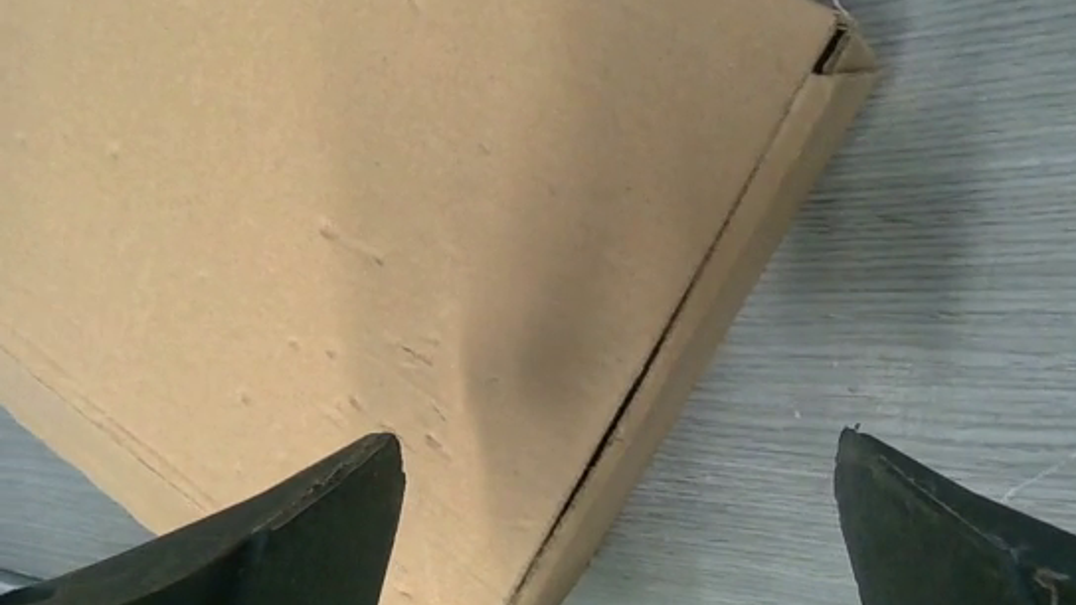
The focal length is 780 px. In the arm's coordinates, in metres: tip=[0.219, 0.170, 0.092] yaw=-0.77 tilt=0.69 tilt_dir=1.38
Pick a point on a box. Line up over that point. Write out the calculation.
Box: at (438, 157)
Going straight down, the gripper lands at: (642, 417)
Error right in the picture ~ -0.045 m
Error up in the picture ~ 0.052 m
Picture right, in the arm's axes = (cos(yaw), sin(yaw)) = (cos(-0.77), sin(-0.77)) = (0.718, -0.696)
Picture up, in the arm's axes = (-sin(yaw), cos(yaw)) = (0.696, 0.718)
Move = error right * picture right + error up * picture up = -0.045 * (0.718, -0.696) + 0.052 * (0.696, 0.718) = (0.004, 0.069) m
New position = tip + move = (0.219, 0.170) + (0.004, 0.069) = (0.223, 0.239) m
Distance to move = sqrt(0.004**2 + 0.069**2) = 0.069 m
Already lined up (within 0.02 m)? 0.069 >= 0.02, so no
